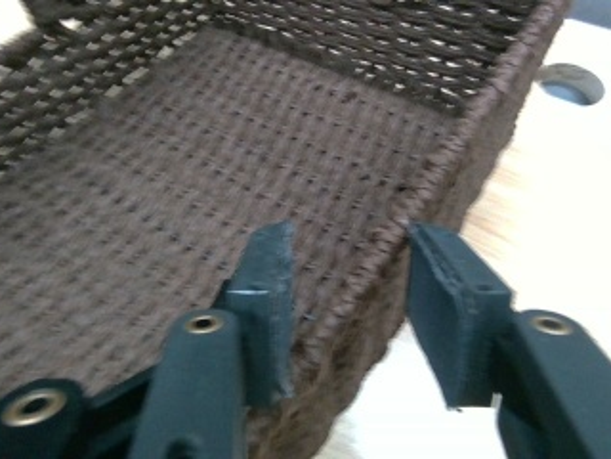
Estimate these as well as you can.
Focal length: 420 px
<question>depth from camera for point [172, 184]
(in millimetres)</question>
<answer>257 millimetres</answer>
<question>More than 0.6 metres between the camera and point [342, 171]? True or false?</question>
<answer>false</answer>
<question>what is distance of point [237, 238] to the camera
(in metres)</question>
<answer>0.234 metres</answer>
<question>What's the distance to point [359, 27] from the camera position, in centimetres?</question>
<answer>27.9 centimetres</answer>
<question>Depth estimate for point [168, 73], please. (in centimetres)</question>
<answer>31.1 centimetres</answer>
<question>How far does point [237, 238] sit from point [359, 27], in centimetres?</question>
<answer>16.6 centimetres</answer>
